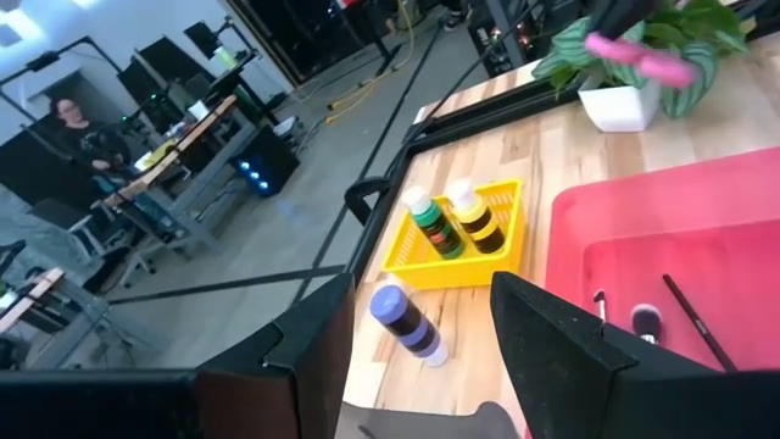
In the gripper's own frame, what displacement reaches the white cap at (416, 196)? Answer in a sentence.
Measured from the fingertips in the end effector's frame, the white cap at (416, 196) lies 1.5 cm to the right, 6.8 cm down and 32.9 cm forward.
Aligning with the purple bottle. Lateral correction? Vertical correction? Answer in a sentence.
Jog 0.7 cm to the left and 13.3 cm down.
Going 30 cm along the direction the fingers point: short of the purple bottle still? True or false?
False
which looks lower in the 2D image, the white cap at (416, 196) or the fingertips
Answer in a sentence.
The fingertips are lower in the 2D image.
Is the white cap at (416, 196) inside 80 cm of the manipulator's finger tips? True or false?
True
